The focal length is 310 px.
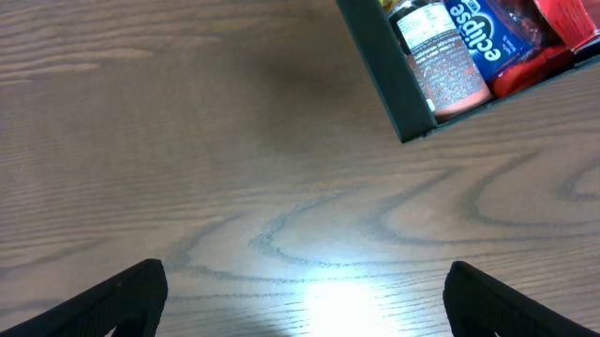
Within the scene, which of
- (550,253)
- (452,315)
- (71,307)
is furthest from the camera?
(550,253)

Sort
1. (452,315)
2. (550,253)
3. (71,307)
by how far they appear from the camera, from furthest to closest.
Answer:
(550,253) > (452,315) > (71,307)

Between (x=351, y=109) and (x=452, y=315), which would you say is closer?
(x=452, y=315)

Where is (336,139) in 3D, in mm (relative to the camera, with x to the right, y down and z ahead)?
(34, -29, 307)

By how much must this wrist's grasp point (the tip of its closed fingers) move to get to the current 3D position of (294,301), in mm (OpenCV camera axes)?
(-6, 99, 207)

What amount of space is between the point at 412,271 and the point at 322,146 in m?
0.152

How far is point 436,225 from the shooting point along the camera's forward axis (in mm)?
300

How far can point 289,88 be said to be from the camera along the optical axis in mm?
310

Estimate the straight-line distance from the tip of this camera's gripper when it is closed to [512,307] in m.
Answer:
0.055

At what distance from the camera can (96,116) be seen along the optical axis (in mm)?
316

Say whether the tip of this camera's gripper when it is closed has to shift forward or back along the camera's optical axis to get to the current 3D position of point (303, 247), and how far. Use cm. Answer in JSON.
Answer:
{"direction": "forward", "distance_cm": 20.9}

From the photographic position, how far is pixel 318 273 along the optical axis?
302 millimetres

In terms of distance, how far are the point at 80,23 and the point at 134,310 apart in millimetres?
362

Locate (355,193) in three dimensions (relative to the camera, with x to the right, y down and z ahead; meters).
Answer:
(0.053, 0.024, 0.304)

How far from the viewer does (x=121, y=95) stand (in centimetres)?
31.6

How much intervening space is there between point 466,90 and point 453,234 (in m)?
0.144

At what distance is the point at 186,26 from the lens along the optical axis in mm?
317

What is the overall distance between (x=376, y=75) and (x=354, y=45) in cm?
4.5

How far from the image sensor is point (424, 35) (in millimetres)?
234

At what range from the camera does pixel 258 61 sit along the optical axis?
1.026ft

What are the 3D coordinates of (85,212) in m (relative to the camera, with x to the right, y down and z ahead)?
(-0.225, 0.045, 0.313)

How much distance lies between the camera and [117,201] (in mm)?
312

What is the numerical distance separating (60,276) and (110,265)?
54 mm

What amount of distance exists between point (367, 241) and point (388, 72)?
0.529 ft

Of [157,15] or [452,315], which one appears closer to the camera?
[452,315]

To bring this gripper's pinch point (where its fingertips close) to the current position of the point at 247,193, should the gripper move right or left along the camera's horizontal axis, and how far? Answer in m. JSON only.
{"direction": "left", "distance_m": 0.054}
